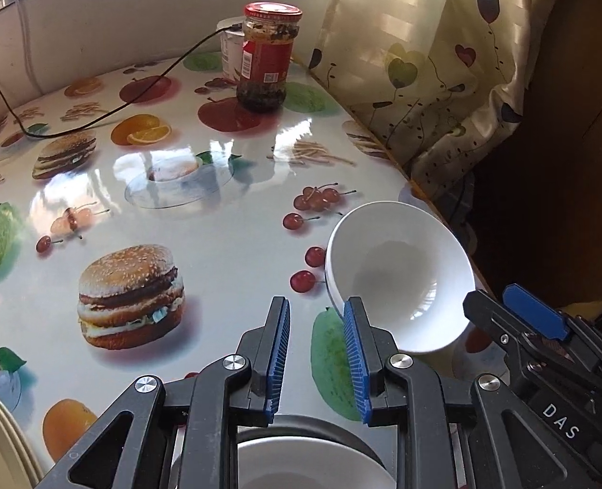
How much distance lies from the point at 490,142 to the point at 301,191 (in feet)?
1.303

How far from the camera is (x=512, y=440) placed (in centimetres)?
4.4

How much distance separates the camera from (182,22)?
1.167 ft

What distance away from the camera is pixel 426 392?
63 mm

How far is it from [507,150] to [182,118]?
849mm

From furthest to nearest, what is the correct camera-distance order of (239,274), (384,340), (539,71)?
1. (539,71)
2. (239,274)
3. (384,340)

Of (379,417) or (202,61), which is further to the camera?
(202,61)

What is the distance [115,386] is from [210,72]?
43.4 cm

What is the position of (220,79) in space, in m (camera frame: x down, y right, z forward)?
(-0.246, -0.124, 0.376)

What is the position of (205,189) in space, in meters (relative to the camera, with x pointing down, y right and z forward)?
(-0.051, -0.089, 0.259)

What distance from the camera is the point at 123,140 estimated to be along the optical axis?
27.6cm

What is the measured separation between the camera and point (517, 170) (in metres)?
0.669

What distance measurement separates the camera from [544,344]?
0.097 metres

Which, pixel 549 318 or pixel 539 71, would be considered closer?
pixel 549 318

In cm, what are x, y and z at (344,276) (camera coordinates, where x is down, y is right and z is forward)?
(2.1, 2.9, 19.1)

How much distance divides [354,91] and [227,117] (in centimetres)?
24.4

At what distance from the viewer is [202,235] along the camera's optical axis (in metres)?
0.233

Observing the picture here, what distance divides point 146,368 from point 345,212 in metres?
0.216

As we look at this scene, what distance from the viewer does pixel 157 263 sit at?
0.695 ft

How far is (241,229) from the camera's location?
243mm

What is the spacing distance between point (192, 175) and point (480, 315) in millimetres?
265

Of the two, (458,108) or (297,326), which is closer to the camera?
(297,326)

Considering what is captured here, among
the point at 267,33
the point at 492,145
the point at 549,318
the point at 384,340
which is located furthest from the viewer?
the point at 492,145
